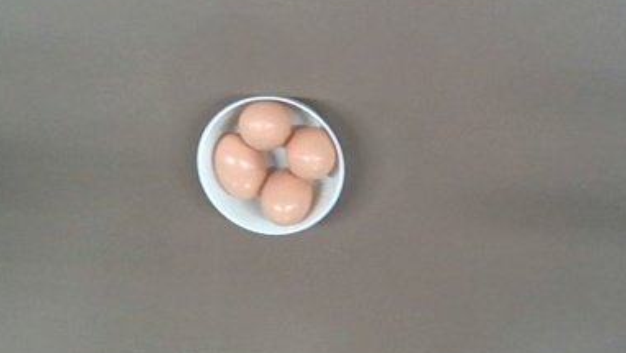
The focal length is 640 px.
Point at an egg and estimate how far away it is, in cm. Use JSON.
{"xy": [240, 168], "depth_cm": 51.7}
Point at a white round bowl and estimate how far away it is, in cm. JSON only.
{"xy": [243, 212], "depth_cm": 53.8}
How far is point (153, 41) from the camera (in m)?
0.530
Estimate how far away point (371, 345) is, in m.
0.619
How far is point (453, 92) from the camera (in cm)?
52.5
